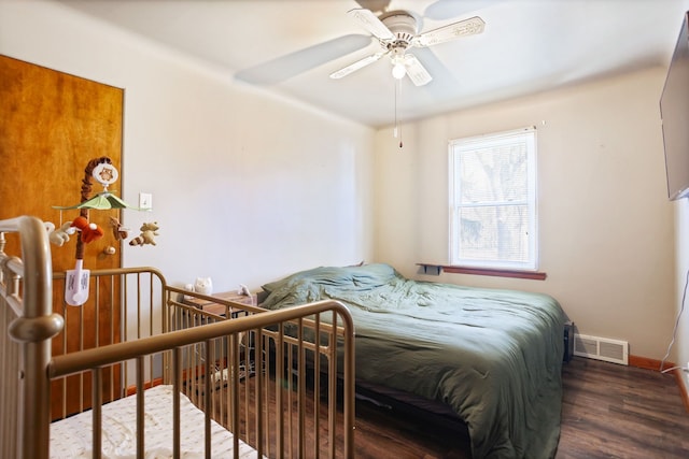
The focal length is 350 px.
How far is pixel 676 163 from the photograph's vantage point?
179 cm

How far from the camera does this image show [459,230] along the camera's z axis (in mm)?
3891

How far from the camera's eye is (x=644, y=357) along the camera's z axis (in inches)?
113

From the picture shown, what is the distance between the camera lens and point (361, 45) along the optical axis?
2.47m

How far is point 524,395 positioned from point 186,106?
9.66 feet

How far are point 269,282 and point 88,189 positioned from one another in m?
1.85

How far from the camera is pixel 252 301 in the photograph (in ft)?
8.93

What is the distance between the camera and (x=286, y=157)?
3.43m

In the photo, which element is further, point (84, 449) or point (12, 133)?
point (12, 133)

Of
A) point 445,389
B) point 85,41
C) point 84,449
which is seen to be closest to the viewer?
point 84,449

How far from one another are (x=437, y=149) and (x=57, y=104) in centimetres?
343

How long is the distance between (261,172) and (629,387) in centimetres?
337

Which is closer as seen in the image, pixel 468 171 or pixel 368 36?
pixel 368 36

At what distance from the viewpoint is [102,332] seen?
2.18 meters

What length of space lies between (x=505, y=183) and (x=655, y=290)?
1.52m

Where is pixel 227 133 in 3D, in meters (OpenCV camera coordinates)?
(-0.99, -0.81, 2.93)

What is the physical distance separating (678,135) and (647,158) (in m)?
1.49

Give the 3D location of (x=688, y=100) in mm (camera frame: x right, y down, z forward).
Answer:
(1484, -557, 1489)

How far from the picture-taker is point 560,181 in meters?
3.27

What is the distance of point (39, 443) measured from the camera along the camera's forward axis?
0.57 m

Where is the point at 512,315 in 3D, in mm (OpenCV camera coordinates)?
(1182, 604, 2422)

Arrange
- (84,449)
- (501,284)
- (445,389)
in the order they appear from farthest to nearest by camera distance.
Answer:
(501,284) → (445,389) → (84,449)

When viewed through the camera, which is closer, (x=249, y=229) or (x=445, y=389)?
(x=445, y=389)
